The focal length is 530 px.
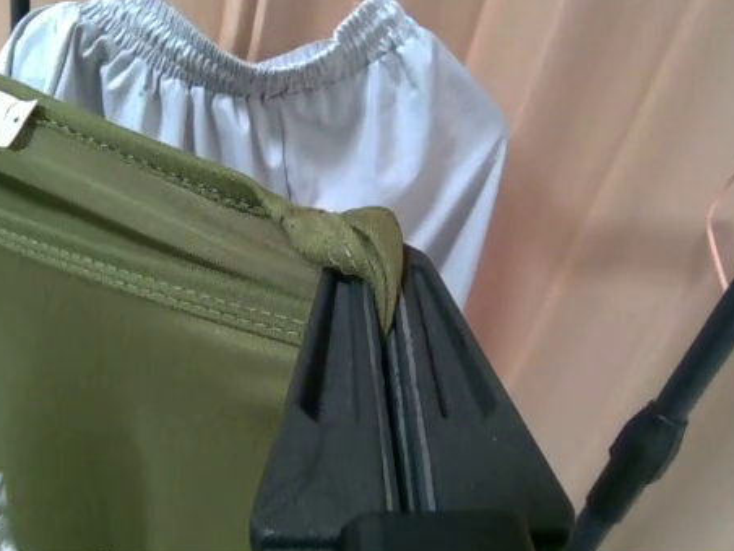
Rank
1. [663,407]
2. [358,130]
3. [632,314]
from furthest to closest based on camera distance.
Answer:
1. [632,314]
2. [358,130]
3. [663,407]

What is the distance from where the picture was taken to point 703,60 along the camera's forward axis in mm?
501

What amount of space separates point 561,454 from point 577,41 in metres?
0.482

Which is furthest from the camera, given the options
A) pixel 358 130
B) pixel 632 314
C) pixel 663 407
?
pixel 632 314

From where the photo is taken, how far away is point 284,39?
691 millimetres

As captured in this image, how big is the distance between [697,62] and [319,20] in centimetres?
41.8

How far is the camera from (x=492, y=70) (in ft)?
1.935

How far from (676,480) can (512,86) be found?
18.92 inches

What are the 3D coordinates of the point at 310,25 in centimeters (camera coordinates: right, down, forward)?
(-7.0, -31.8, 67.1)

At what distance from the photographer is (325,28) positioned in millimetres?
666

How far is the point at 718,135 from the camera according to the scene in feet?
1.680

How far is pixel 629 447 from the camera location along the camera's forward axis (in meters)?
0.340

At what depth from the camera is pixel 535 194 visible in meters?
0.610

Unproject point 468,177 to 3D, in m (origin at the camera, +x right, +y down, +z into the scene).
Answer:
(0.095, -0.091, 0.502)

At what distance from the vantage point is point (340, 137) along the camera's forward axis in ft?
1.466

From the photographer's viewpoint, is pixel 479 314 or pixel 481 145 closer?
pixel 481 145

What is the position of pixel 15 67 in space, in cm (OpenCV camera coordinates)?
(-24.7, -14.7, 35.8)

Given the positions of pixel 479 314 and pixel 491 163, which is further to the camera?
pixel 479 314

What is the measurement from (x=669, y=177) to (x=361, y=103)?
1.071 feet

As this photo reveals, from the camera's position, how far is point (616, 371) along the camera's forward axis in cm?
61.5

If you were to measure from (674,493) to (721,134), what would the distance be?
397 mm

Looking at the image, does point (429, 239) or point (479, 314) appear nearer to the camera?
point (429, 239)

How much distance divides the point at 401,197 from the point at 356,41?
0.432ft
